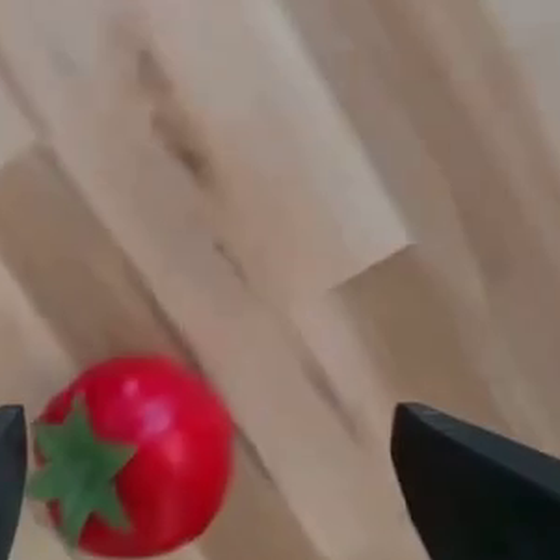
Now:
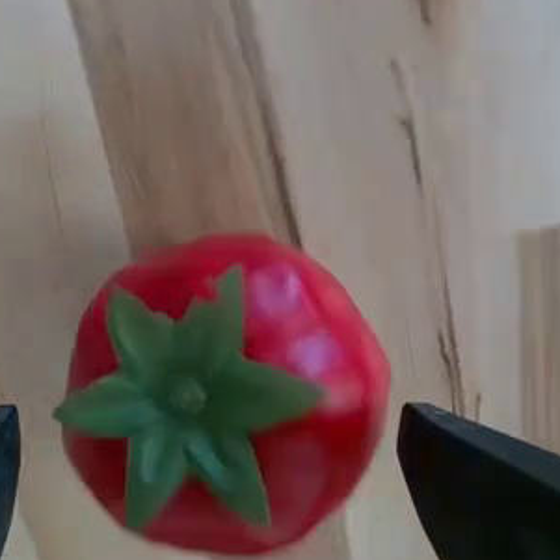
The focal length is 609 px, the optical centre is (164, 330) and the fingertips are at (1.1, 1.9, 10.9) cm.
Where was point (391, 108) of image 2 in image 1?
[208, 242]
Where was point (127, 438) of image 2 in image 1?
[59, 498]
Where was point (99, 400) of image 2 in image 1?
[39, 480]
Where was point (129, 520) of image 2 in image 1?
[72, 543]
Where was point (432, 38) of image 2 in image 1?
[214, 194]
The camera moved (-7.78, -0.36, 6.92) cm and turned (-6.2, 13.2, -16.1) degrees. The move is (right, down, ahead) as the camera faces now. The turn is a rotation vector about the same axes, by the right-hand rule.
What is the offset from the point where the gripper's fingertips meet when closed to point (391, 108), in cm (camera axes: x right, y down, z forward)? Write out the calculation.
In image 1: (208, 242)
Lens distortion: small
Without the rotation = (208, 242) rotated by (6.2, -13.2, 16.1) degrees = (101, 170)
Parallax in x = 101 − 391 = -290 px
Pixels from centre = 101 − 164 = -63 px
Depth = (focal length × move right − pixels from centre × move ahead) / parallax = (609 × (-7.78) − (-63) × 6.92) / (-290) = (-4738.02 − (-435.96)) / (-290) = -4302.06 / (-290) = 14.8 cm
Right of the camera = (x − centre x) × depth / focal length = (391 − 164) × 14.8 / 609 = 5.5 cm
Down from the camera = (y − centre y) × depth / focal length = (108 − 330) × 14.8 / 609 = -5.4 cm
Offset = (right, down, depth) − fingertips = (5.5, -5.4, 14.8) − (1.1, 1.9, 10.9) = (4.4, -7.3, 3.9) cm
Between the fingers? no
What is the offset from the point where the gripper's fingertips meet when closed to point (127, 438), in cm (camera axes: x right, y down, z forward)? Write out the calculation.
In image 1: (59, 498)
Lens distortion: small
Without the rotation = (59, 498) rotated by (6.2, -13.2, 16.1) degrees = (-125, 382)
Parallax in x = -125 − 127 = -252 px
Pixels from centre = -125 − 164 = -289 px
Depth = (focal length × move right − pixels from centre × move ahead) / parallax = (609 × (-7.78) − (-289) × 6.92) / (-252) = (-4738.02 − (-1999.88)) / (-252) = -2738.14 / (-252) = 10.9 cm
Right of the camera = (x − centre x) × depth / focal length = (127 − 164) × 10.9 / 609 = -0.7 cm
Down from the camera = (y − centre y) × depth / focal length = (438 − 330) × 10.9 / 609 = 1.9 cm
Offset = (right, down, depth) − fingertips = (-0.7, 1.9, 10.9) − (1.1, 1.9, 10.9) = (-1.8, 0.0, 0.0) cm
Between the fingers? yes
